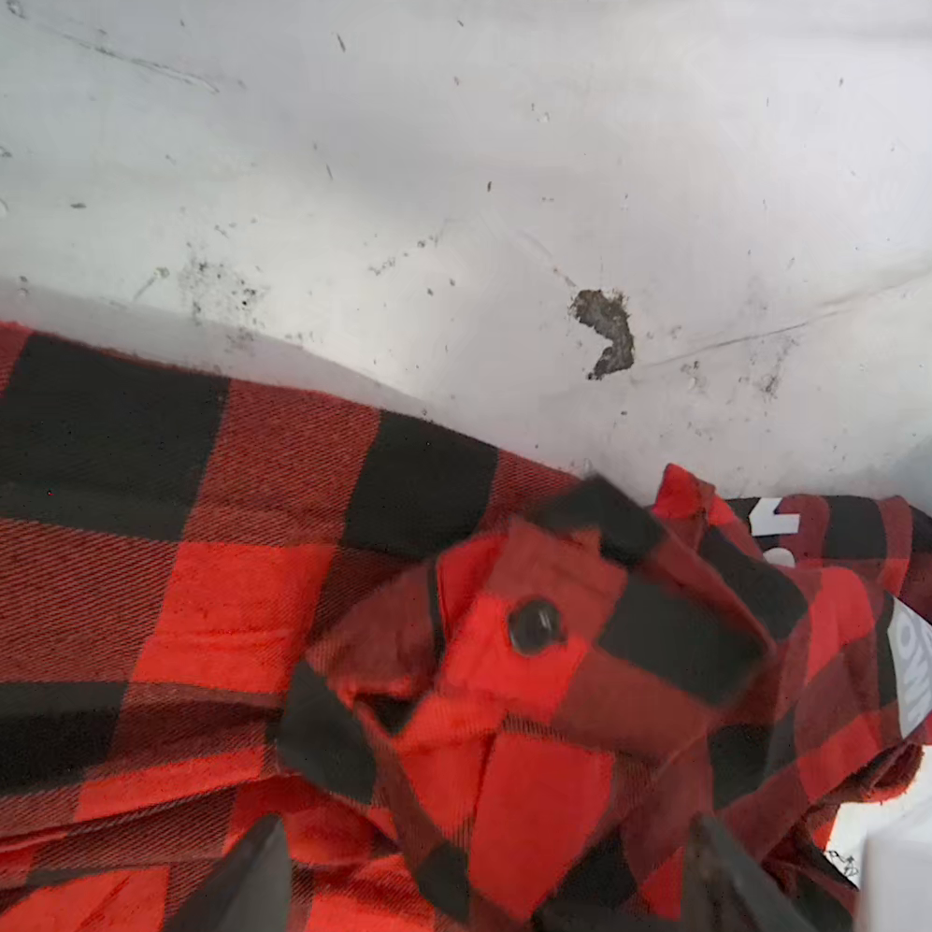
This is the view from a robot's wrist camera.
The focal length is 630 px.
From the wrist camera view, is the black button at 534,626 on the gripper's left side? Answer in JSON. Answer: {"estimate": false}
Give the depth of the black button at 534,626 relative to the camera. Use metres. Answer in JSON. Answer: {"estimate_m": 0.151}
